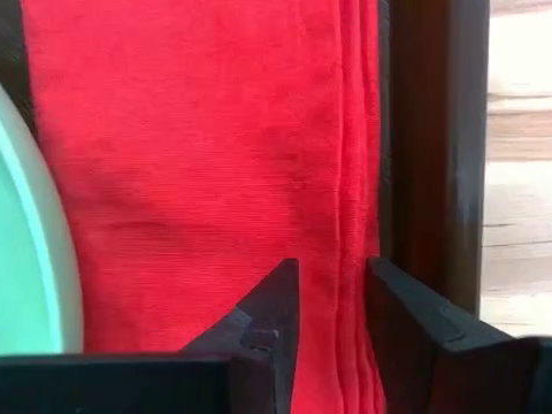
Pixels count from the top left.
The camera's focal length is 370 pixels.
Operator: Where along the depth axis is the spot at pixel (429, 342), counting from the camera in inches?
Robot: 2.4 inches.
Operator: Tell me the distance from the camera to the spot at pixel (73, 283). Give it in inches.
Robot: 4.4 inches.
Operator: I'm trying to figure out if the spot at pixel (467, 123) or the spot at pixel (291, 245) is closer to the camera. Which?
Robot: The spot at pixel (467, 123).
Operator: For this image, determine the depth of the spot at pixel (247, 168). Give it in inches.
Robot: 4.7 inches.
